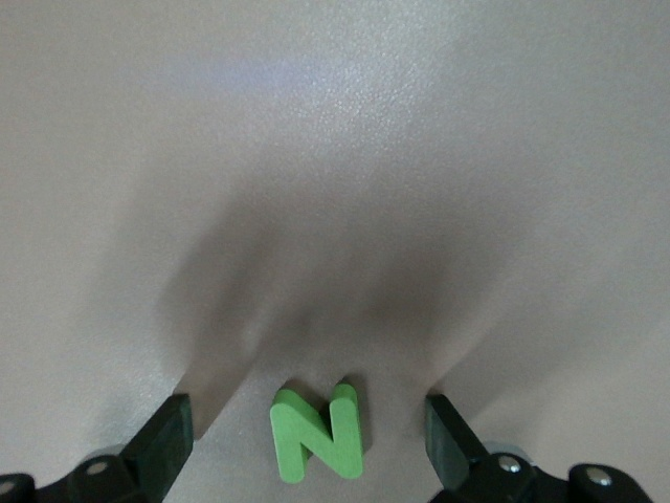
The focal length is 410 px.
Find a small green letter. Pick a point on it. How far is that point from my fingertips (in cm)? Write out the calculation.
Where the fingertips would meet: pixel (310, 400), depth ≈ 16.4 cm
Small green letter: pixel (300, 432), depth ≈ 13.5 cm
Ahead = object depth - fingertip depth = 13.5 - 16.4 = -2.9 cm
Right of the fingertips ≈ -0.1 cm
Down from the fingertips ≈ 0.0 cm
Straight-line distance = √(ahead² + right² + down²) = √((-2.9)² + (-0.1)² + 0.0²) = 2.9 cm
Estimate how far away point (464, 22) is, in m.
0.11
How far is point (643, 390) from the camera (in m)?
0.14
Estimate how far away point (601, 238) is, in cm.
12.5
